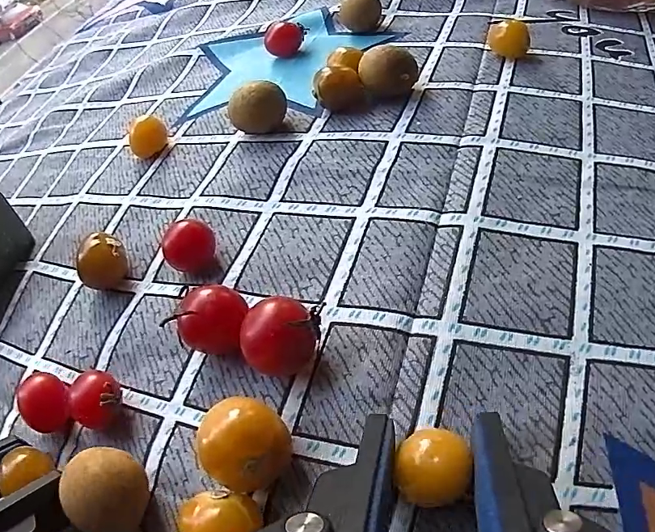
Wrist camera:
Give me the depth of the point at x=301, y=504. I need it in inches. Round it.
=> 5 inches
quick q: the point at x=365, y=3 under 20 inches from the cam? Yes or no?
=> Yes
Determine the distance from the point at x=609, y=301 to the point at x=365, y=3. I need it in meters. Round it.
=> 0.21 meters
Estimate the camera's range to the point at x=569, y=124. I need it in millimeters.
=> 182 millimeters
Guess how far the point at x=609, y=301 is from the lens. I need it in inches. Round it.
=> 5 inches
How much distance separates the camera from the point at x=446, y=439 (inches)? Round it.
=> 4 inches
